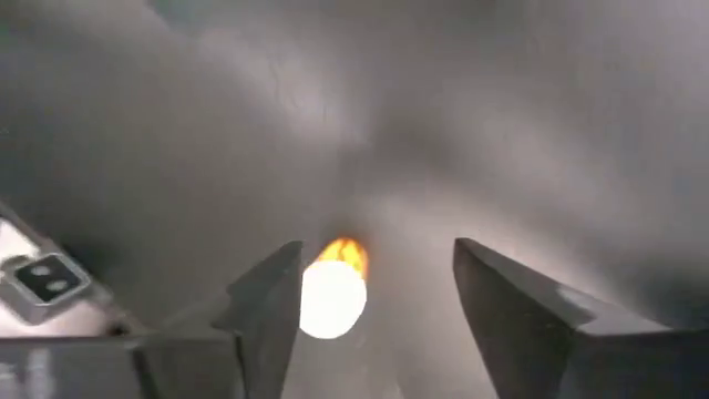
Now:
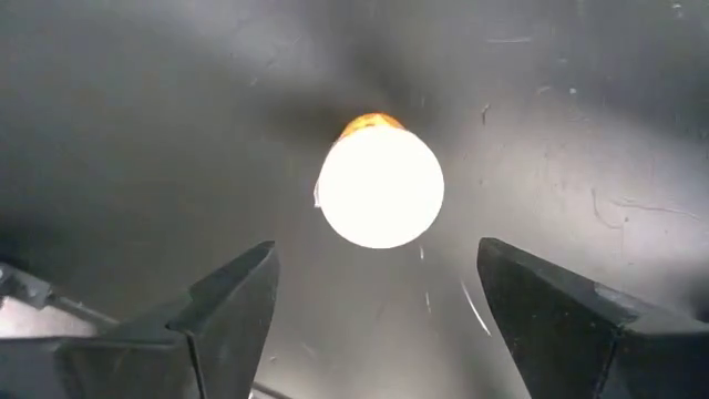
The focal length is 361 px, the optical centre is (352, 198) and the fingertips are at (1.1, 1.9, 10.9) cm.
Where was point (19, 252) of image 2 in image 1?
[95, 263]
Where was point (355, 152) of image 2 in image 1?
[324, 275]
